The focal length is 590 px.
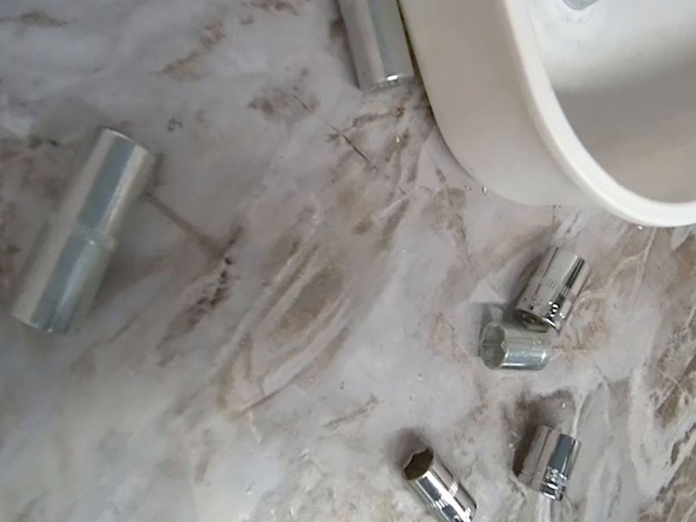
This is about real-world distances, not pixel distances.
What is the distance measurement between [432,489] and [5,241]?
0.14 metres

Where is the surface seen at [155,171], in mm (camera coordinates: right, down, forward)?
(-51, -22, 164)

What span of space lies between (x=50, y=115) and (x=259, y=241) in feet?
0.20

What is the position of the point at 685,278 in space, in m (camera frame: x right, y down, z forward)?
(0.144, 0.008, 0.238)

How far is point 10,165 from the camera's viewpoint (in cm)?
15.2

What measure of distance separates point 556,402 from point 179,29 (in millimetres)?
172

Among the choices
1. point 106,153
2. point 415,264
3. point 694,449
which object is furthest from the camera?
point 694,449

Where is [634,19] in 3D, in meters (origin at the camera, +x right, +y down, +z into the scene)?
(0.112, -0.087, 0.222)

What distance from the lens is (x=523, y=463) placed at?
0.20 meters

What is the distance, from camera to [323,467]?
18.1 cm

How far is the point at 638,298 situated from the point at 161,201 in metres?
0.18

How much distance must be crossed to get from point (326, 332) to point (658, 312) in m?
0.14

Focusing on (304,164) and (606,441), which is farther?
(606,441)

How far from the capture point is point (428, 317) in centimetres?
19.4

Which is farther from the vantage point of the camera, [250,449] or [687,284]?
[687,284]

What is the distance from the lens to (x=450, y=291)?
19.7 cm

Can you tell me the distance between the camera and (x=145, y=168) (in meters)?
0.15

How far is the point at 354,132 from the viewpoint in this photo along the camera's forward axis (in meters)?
0.18

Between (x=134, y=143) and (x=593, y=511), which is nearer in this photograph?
(x=134, y=143)

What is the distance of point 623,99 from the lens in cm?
22.0

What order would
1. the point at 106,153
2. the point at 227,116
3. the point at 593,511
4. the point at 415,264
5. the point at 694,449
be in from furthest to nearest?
the point at 694,449 > the point at 593,511 > the point at 415,264 > the point at 227,116 > the point at 106,153

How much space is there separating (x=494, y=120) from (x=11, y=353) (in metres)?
0.13

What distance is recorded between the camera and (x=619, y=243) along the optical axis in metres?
0.22
